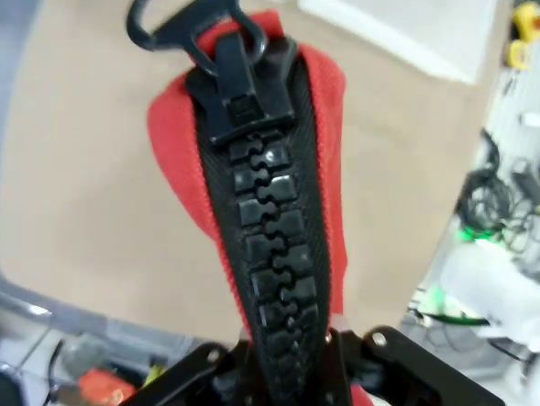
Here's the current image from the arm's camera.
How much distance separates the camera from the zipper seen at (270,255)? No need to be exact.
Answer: About 8 centimetres.
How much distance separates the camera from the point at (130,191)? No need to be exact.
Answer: About 35 centimetres.
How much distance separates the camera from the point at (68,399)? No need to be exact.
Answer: About 124 centimetres.
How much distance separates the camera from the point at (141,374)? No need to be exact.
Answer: About 125 centimetres.
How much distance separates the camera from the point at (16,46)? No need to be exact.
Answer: About 95 centimetres.
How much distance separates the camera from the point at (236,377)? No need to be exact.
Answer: About 10 centimetres.
